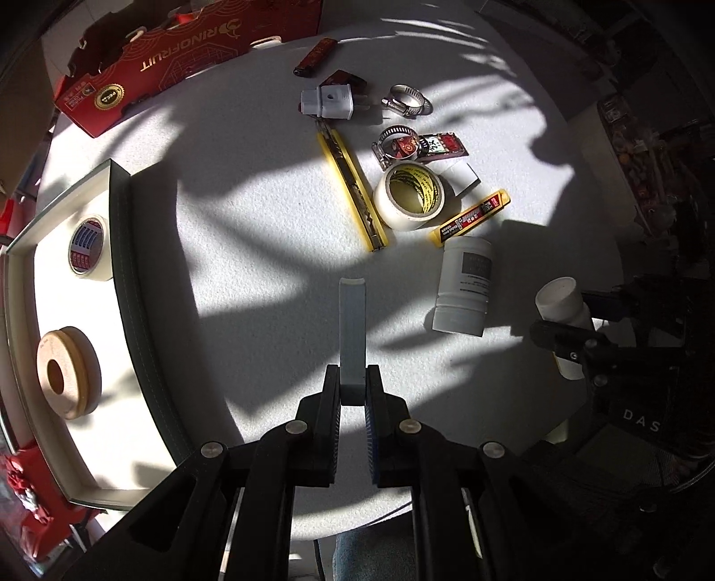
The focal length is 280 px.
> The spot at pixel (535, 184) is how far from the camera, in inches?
12.7 in
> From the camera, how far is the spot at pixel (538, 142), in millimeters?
332 mm
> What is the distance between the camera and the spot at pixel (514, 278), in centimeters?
30.9 cm
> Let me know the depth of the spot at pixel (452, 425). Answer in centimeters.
28.8 cm
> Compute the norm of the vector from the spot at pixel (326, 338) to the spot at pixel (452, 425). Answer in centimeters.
18.3 cm
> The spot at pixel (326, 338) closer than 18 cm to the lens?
no
